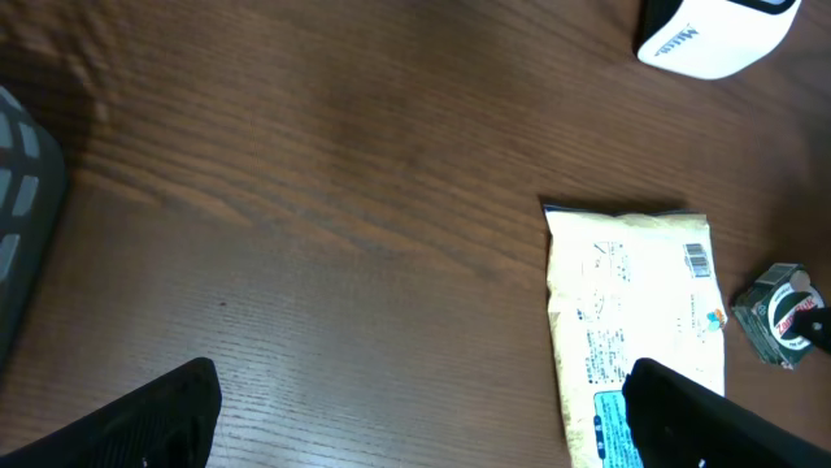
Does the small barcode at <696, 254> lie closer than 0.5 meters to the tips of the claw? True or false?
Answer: True
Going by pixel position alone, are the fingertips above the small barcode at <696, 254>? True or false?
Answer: False
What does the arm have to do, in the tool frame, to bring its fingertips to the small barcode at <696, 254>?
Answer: Right: 0.198 meters, down: 0.071 meters, forward: 0.191 meters
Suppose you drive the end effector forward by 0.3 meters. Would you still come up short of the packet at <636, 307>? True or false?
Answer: False
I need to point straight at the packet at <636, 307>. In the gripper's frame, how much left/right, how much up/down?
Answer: Right: 0.156 meters, down: 0.106 meters
